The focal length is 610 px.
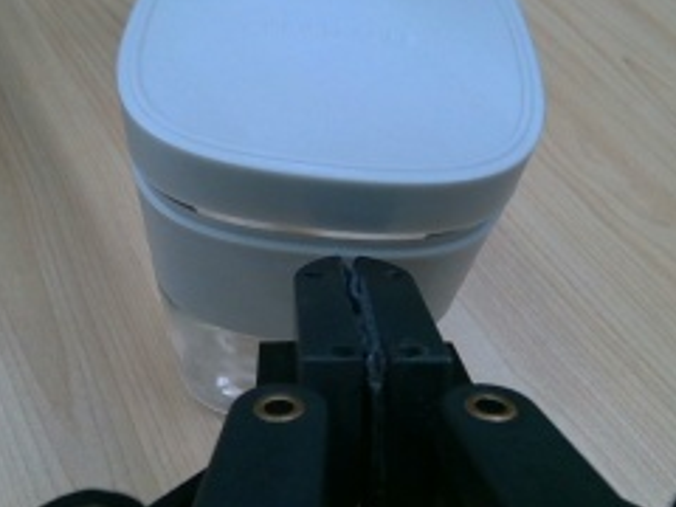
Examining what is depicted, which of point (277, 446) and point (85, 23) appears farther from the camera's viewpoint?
point (85, 23)

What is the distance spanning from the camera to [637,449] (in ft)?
0.671

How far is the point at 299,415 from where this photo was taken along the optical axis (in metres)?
0.069

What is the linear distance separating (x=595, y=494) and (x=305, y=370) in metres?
0.035

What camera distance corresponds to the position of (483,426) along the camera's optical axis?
6.8 cm

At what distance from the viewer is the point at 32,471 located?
173 millimetres

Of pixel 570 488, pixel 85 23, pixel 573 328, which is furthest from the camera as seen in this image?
pixel 85 23

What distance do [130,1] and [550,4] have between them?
8.56 inches

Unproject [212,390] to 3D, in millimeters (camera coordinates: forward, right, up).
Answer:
(173, -36, -39)

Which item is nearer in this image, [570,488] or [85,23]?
[570,488]

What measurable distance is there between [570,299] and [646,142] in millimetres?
100

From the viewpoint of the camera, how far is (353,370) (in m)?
0.077

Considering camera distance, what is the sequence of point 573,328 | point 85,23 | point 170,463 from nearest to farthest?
point 170,463
point 573,328
point 85,23

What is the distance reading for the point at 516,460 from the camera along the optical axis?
62mm

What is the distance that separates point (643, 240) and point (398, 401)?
0.211 meters

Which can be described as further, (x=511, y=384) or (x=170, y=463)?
(x=511, y=384)

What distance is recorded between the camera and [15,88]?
0.831ft

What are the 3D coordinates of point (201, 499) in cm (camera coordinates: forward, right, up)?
(5.5, -1.3, -2.3)

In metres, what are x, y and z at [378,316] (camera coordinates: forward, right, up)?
(0.088, 0.006, -0.009)

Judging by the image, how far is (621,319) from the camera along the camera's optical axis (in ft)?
0.757

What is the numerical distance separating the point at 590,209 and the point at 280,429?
0.224 metres

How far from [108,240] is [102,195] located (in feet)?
0.070

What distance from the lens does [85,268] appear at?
0.211 meters
